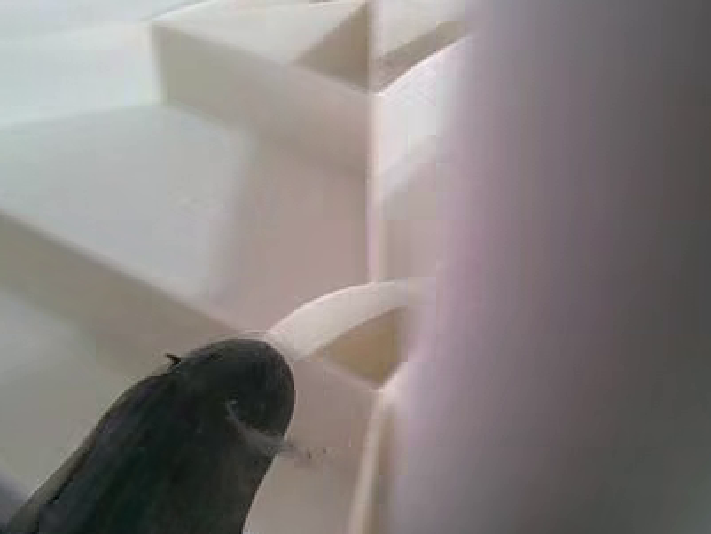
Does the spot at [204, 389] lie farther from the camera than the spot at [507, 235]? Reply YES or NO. YES
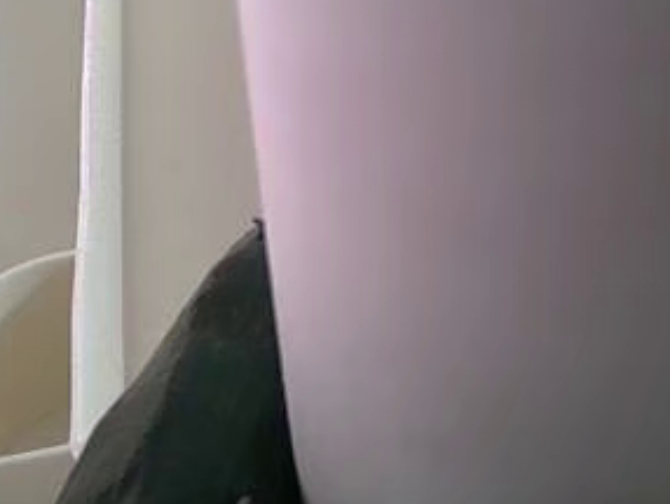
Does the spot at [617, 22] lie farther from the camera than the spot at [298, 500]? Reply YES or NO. NO
